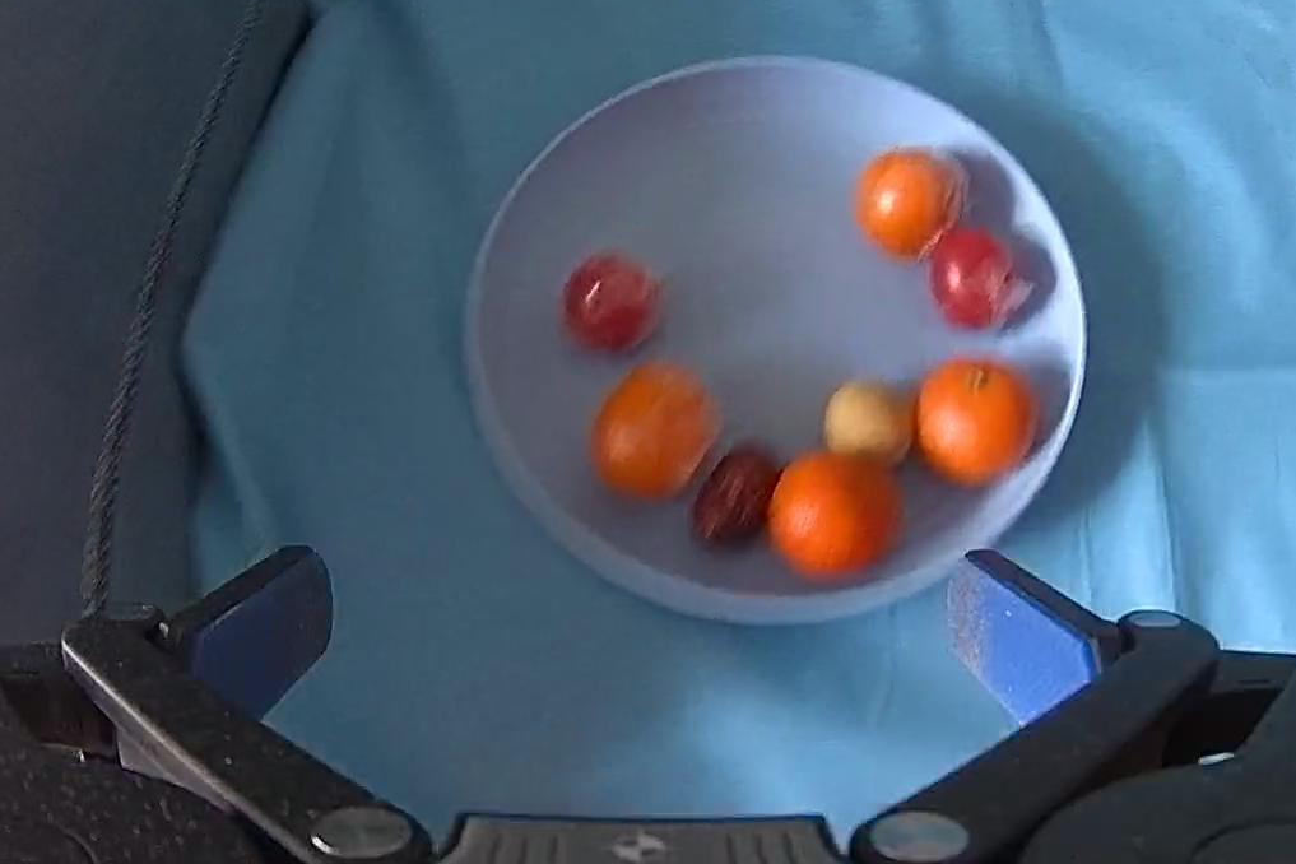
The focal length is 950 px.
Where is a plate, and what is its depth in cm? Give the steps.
Pixel: (719, 176)
Edge pixels: (465, 341), (1085, 341)
Apparent span = 1085 - 465 = 620 px
True span ~ 19.8 cm
Depth = focal length * true span / apparent span = 950 * 19.8 / 620 = 30.3 cm
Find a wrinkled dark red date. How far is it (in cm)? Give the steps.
Pixel: (733, 498)
Edge pixels: (721, 544), (749, 445)
Apparent span = sqrt((749 - 721)**2 + (544 - 445)**2) = 103 px
True span ~ 3.0 cm
Depth = focal length * true span / apparent span = 950 * 3.0 / 103 = 27.7 cm
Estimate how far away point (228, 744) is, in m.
0.069
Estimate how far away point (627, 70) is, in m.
0.376
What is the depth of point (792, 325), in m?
0.313
